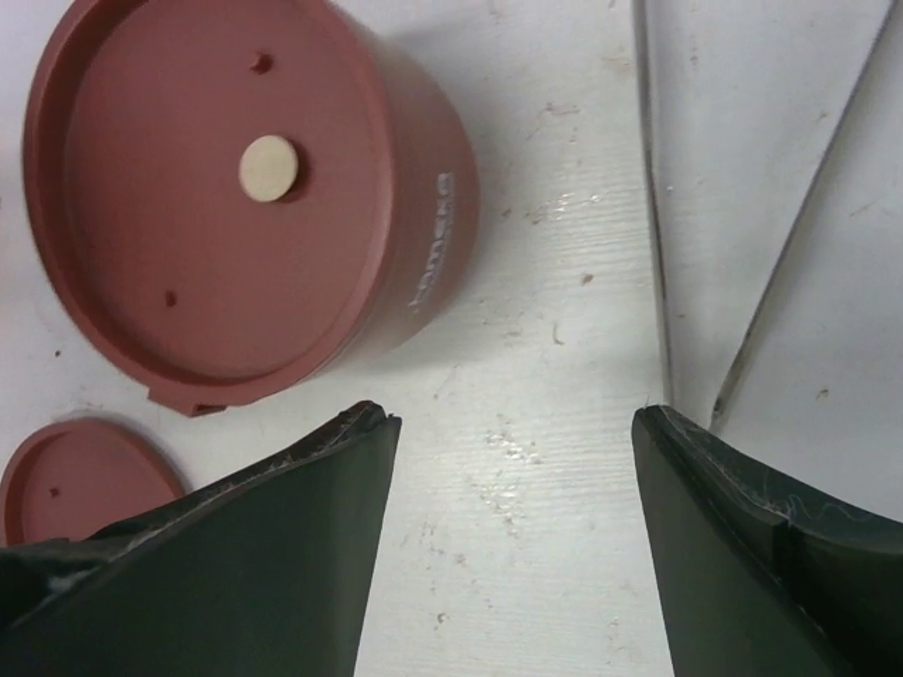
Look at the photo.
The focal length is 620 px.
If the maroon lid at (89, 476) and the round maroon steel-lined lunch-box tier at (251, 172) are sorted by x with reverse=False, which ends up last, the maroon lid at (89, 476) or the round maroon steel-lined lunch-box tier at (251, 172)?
the round maroon steel-lined lunch-box tier

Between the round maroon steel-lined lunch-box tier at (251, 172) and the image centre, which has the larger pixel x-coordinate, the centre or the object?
the centre

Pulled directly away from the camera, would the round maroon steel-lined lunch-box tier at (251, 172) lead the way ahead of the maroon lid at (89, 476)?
no

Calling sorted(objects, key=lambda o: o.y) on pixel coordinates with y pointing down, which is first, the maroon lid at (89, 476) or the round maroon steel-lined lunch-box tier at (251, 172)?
the round maroon steel-lined lunch-box tier

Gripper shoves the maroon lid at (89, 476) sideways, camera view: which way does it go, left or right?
left

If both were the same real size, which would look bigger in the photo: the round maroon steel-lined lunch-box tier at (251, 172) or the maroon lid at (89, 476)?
the round maroon steel-lined lunch-box tier

